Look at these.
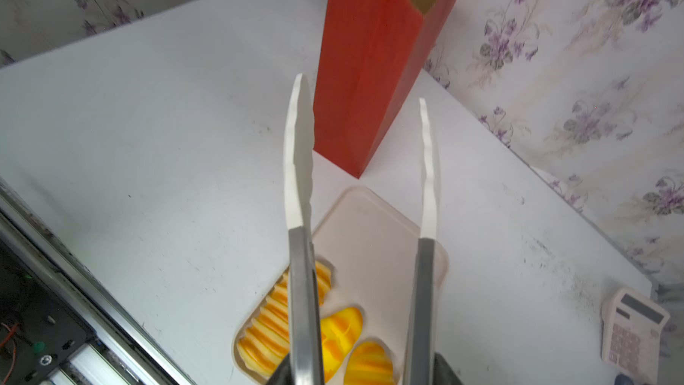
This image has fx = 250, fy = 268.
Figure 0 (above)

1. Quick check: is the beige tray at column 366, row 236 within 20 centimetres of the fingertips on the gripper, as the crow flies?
Nope
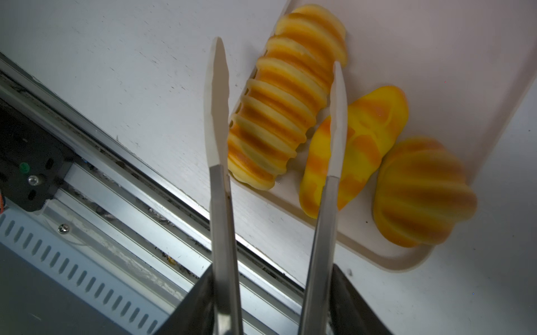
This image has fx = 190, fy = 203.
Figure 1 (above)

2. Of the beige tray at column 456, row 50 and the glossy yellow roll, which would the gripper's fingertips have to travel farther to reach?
The beige tray
